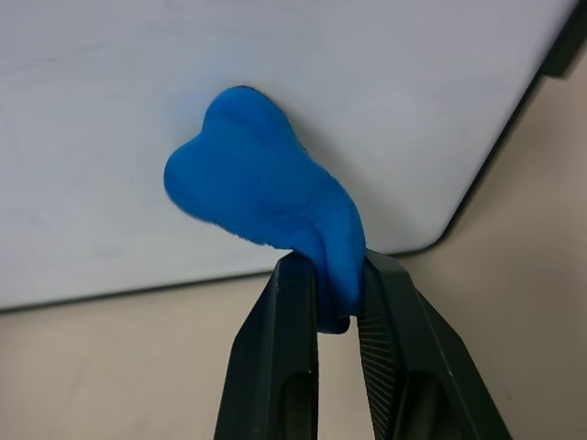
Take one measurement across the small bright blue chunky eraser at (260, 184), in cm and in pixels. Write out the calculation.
Actual size ≈ 5.0 cm
Edges: (200, 132), (360, 272)
Size in the image = √((360 - 200)² + (272 - 132)²) = 213 px
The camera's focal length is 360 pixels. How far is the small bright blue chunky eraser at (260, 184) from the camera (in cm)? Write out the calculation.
Depth = focal length · actual size / size in the image = 360 · 5.0 / 213 = 8.5 cm
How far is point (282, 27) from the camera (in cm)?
7.8
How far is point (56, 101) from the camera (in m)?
0.085
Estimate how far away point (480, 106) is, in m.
0.097
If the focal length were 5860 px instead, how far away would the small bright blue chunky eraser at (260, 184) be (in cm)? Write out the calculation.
Depth = focal length · actual size / size in the image = 5860 · 5.0 / 213 = 137.6 cm
